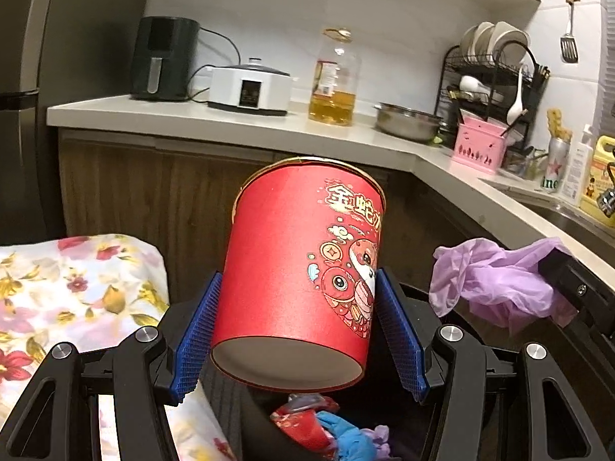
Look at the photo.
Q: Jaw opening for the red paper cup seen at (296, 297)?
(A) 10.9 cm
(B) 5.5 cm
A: B
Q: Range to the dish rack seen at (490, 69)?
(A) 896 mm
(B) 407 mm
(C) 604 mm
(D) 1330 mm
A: A
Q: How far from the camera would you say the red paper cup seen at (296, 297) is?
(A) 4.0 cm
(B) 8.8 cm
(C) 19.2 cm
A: B
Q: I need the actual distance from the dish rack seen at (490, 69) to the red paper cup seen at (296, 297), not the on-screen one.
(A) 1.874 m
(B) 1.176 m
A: B
